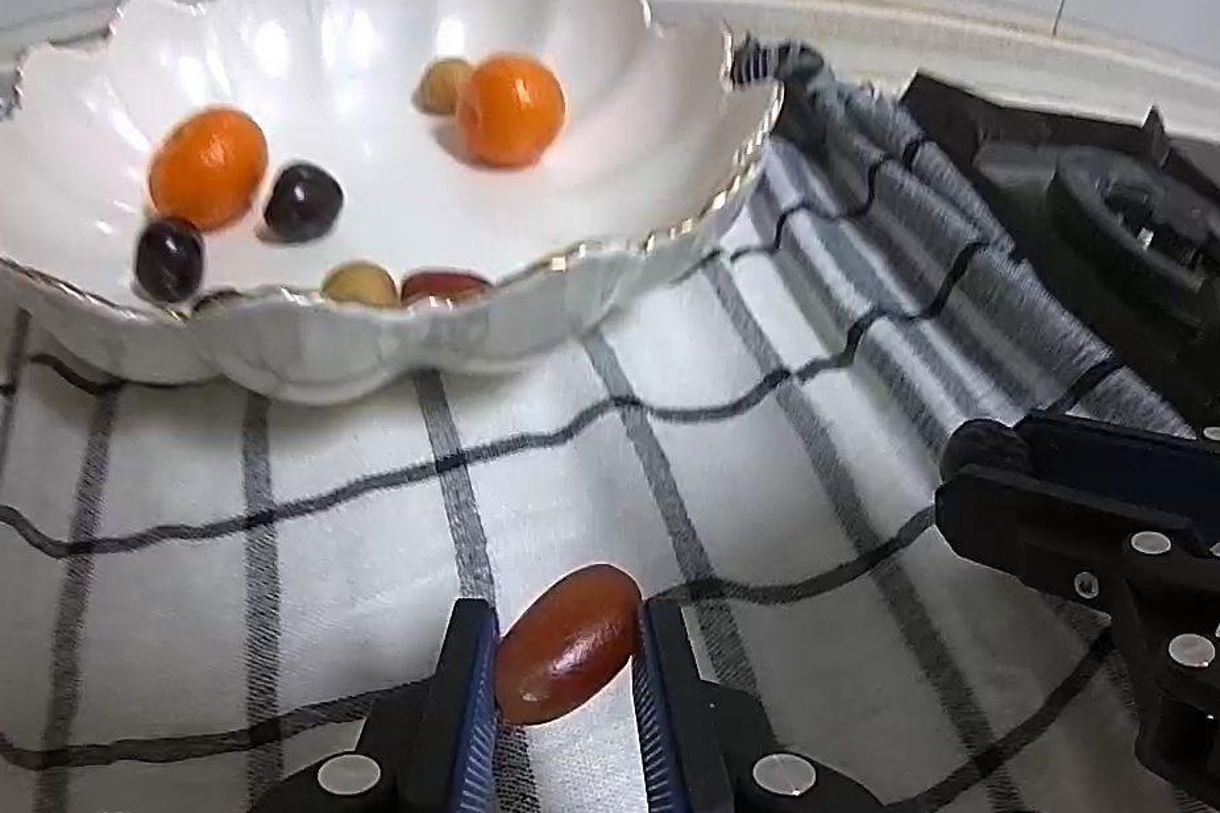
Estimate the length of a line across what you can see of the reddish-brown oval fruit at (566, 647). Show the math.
Real size: about 1.6 cm
Edges: (528, 609), (604, 685)
Size in pixels = sqrt((604 - 528)^2 + (685 - 609)^2) = 107 px
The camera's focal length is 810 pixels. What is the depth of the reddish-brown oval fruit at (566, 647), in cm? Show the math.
Distance from the camera = focal length * real size / size in pixels = 810 * 1.6 / 107 = 12.1 cm
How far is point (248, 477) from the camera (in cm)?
20.8
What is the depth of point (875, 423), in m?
0.238
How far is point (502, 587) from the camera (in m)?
0.191
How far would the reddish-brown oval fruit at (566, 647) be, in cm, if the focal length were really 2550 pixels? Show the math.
Distance from the camera = focal length * real size / size in pixels = 2550 * 1.6 / 107 = 38.1 cm
